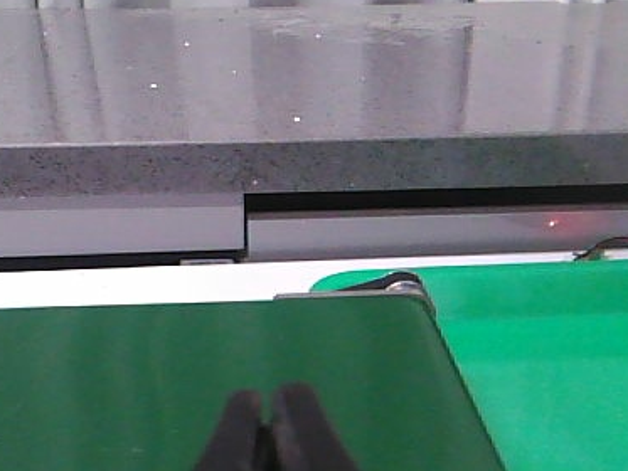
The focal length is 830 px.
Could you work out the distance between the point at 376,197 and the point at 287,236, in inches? 2.8 inches.
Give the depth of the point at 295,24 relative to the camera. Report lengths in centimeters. 100.0 centimeters.
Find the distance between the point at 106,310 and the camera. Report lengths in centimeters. 40.0 centimeters.
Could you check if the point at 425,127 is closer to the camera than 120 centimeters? Yes.
